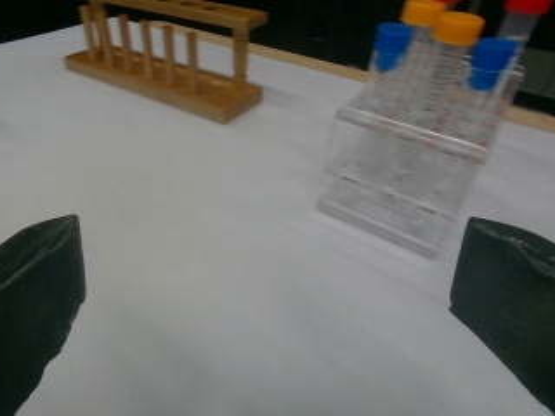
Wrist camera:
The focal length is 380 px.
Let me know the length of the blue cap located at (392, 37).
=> about 2cm
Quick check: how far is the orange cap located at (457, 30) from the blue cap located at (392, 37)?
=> about 4cm
